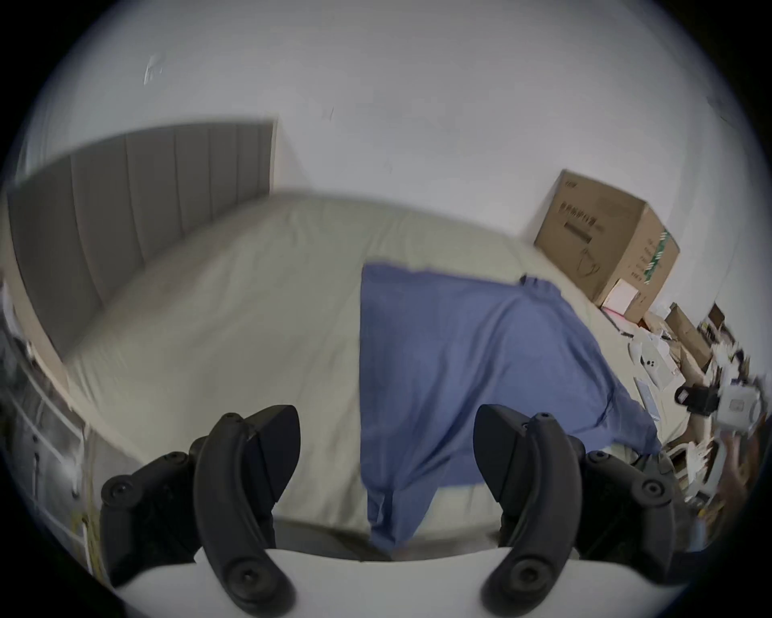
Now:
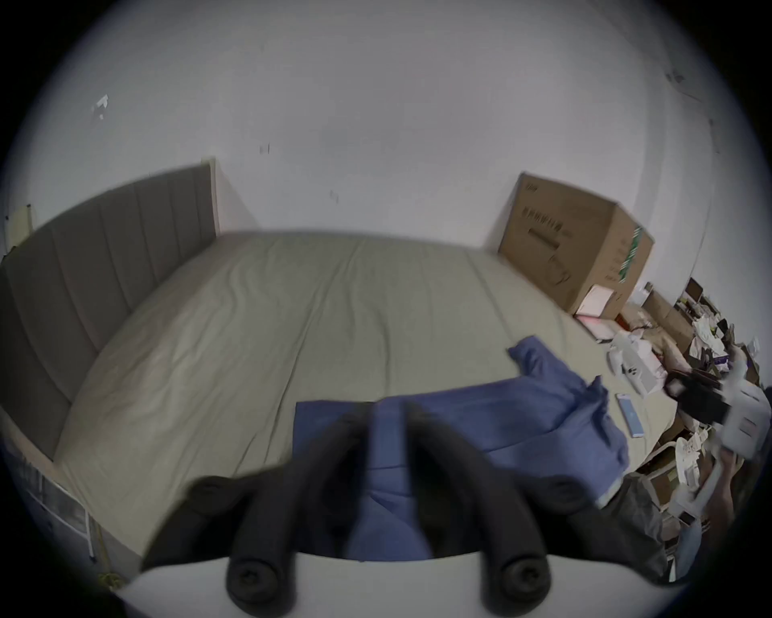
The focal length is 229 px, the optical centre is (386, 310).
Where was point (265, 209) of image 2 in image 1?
[320, 172]
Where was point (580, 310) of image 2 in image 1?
[606, 304]
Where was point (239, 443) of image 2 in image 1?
[295, 332]
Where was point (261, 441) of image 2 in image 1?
[318, 332]
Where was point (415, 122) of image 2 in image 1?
[468, 111]
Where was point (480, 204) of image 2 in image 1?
[521, 195]
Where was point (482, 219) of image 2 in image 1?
[522, 209]
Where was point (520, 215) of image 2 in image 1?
[557, 210]
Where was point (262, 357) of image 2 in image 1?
[324, 273]
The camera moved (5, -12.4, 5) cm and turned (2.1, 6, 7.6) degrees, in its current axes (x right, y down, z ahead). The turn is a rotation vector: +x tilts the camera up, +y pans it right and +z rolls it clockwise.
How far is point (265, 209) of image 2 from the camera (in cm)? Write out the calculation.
Same point in image 1: (320, 172)
Lens distortion: too large to triangulate
Estimated depth: about 90.8 cm
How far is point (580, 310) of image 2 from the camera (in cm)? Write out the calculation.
Same point in image 1: (606, 304)
Lens distortion: too large to triangulate
Estimated depth: about 72.1 cm
